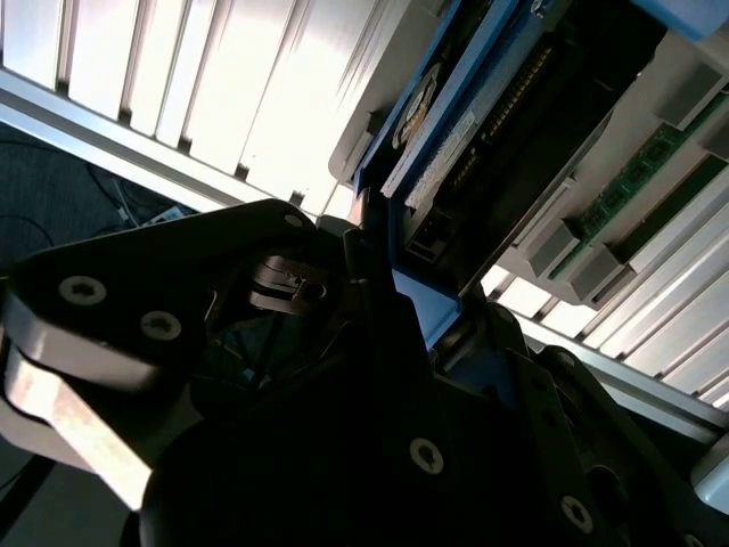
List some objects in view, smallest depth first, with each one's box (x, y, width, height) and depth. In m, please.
- green RAM module: [548, 92, 179, 188], 0.244 m
- green RAM module: [612, 154, 115, 109], 0.258 m

